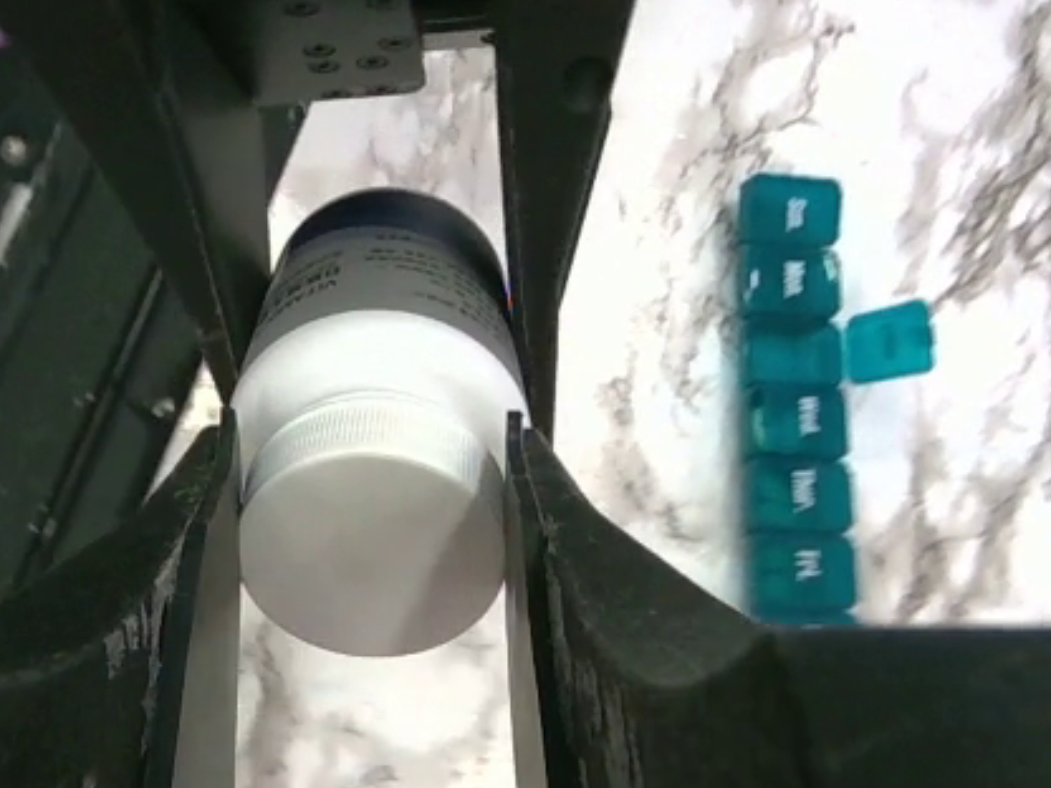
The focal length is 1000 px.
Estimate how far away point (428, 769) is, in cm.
37.7
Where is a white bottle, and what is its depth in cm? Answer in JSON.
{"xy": [380, 385], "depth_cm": 14.5}
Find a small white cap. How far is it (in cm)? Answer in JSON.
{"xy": [375, 549], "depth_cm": 13.8}
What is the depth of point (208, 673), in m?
0.10
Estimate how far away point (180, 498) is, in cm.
11.4
